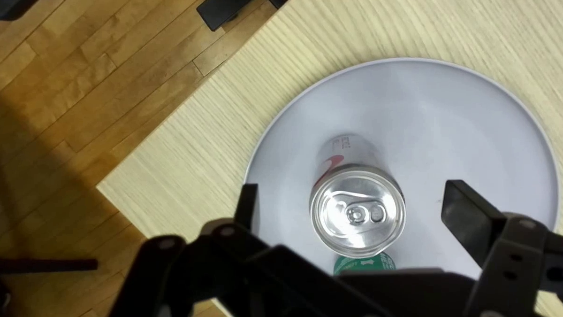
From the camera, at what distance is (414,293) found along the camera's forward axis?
8.9 cm

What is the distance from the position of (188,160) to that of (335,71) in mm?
150

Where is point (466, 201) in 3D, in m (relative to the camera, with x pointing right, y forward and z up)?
(0.076, 0.140, -0.018)

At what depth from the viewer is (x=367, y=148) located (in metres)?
0.255

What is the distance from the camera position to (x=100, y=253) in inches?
46.51

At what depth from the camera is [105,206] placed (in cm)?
113.1

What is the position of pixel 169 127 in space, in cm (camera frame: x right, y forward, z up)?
(-9.8, 30.3, 2.7)

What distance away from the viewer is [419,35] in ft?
0.873

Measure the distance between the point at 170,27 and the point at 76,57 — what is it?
304mm

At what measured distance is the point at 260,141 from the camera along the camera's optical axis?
281 mm

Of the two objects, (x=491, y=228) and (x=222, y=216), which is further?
(x=222, y=216)

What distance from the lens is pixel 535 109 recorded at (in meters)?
0.272

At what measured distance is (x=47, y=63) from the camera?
1039 millimetres

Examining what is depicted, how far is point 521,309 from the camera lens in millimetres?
73

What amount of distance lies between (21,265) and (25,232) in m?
0.130

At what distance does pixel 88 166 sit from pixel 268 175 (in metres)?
1.010

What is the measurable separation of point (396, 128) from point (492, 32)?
0.099 meters

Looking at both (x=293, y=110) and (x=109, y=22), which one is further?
(x=109, y=22)

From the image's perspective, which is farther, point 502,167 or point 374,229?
point 502,167

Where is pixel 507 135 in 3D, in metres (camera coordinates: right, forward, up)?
(0.180, 0.273, 0.018)

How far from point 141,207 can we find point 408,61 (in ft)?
0.882

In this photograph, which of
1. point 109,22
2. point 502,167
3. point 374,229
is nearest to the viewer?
point 374,229

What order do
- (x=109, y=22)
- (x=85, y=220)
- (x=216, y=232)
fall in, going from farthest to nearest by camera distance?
(x=85, y=220)
(x=109, y=22)
(x=216, y=232)
